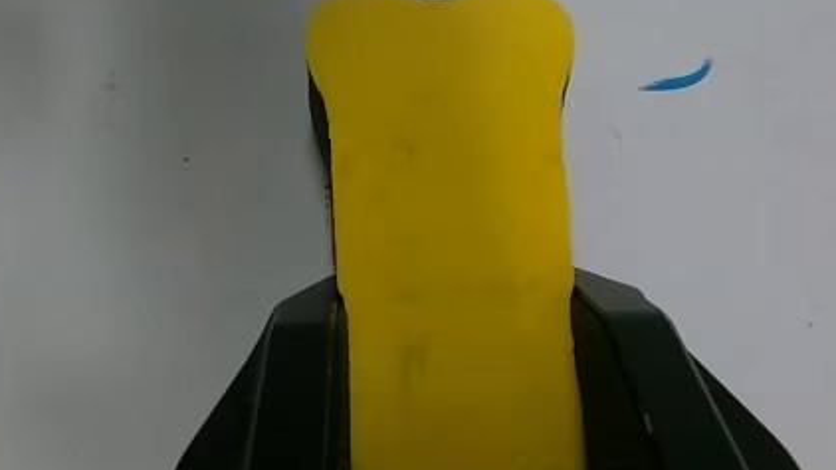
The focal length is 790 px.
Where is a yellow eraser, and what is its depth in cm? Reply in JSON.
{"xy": [444, 217], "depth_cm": 9.0}
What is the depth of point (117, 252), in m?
0.115
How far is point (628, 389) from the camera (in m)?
0.072
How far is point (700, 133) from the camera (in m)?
0.121
